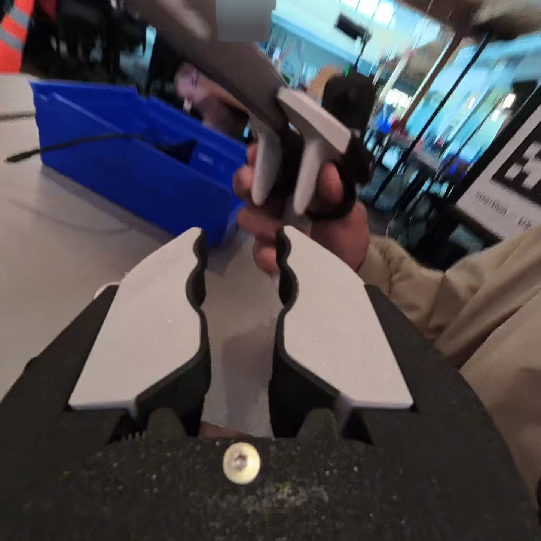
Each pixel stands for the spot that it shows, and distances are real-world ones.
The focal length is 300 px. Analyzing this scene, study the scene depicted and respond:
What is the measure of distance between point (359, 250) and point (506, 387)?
15.3 centimetres

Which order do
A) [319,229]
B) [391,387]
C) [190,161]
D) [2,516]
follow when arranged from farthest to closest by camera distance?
[190,161] > [319,229] > [391,387] > [2,516]

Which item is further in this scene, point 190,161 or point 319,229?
point 190,161

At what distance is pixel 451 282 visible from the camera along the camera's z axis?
35.9cm

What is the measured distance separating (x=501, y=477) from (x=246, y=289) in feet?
1.10

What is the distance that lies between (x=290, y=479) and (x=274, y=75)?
0.15 m

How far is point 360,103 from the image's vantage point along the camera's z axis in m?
0.26

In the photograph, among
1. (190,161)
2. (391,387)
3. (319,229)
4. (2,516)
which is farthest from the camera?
(190,161)

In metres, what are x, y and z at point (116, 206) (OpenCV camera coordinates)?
(-0.212, -0.089, 0.390)

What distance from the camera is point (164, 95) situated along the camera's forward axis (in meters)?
2.00

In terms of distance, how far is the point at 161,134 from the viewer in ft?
1.71

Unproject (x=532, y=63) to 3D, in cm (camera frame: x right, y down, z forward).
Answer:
(344.6, -277.7, 415.7)

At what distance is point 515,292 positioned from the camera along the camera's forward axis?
0.979 feet

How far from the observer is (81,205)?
1.177 feet

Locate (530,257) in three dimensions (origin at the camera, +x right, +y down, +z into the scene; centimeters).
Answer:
(23.2, -1.3, 29.3)

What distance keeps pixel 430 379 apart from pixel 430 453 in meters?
0.02

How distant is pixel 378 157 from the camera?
4.97m

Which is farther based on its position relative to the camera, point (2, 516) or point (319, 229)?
point (319, 229)

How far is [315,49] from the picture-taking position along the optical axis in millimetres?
4761

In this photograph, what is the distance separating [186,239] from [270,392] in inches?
8.33

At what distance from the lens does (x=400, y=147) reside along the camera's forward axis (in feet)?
13.78

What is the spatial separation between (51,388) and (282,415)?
224mm

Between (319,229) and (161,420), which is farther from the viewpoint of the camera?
(319,229)
